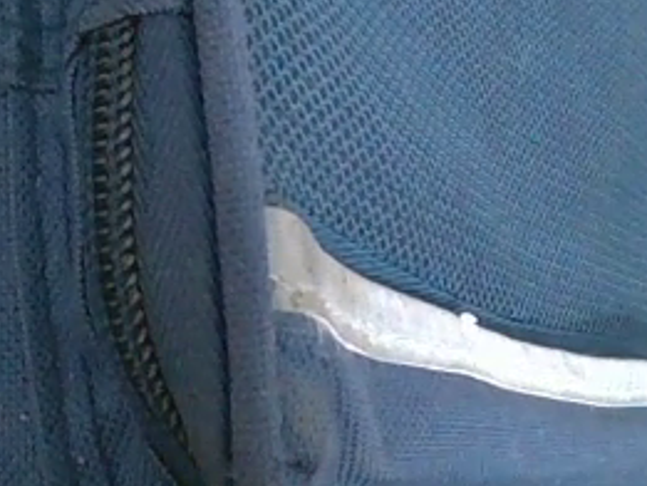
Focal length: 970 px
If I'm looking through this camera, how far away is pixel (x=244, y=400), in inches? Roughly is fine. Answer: I'd estimate 3 in.
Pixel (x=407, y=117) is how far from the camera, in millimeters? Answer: The camera is 123 mm from pixel (x=407, y=117).
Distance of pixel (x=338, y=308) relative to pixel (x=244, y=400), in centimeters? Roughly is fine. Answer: Estimated: 3 cm.
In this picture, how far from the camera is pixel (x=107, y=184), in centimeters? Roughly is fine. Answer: That's 9 cm.
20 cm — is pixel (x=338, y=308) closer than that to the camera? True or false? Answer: True.
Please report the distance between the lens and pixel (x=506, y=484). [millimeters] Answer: Close to 147 mm.
